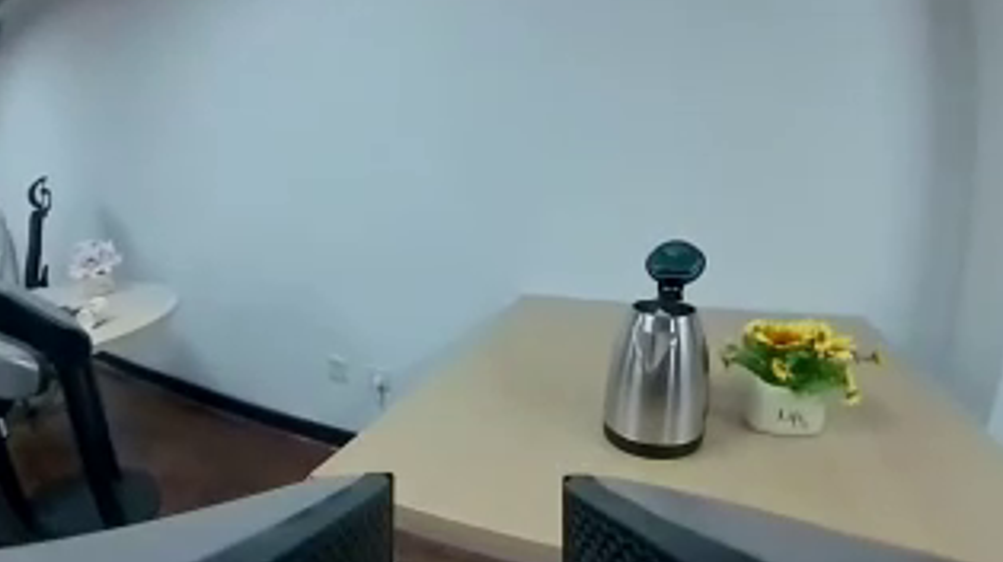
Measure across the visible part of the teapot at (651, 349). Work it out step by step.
True size ≈ 12.8 cm
Edges: (614, 349), (707, 349)
Apparent size = 707 − 614 = 93 px
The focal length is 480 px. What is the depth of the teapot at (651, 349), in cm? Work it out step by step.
Depth = focal length × true size ÷ apparent size = 480 × 12.8 ÷ 93 = 66.1 cm
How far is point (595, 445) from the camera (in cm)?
66.7
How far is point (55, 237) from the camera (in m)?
2.72
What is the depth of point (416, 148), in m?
1.57
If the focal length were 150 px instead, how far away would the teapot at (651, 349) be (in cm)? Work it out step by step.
Depth = focal length × true size ÷ apparent size = 150 × 12.8 ÷ 93 = 20.6 cm
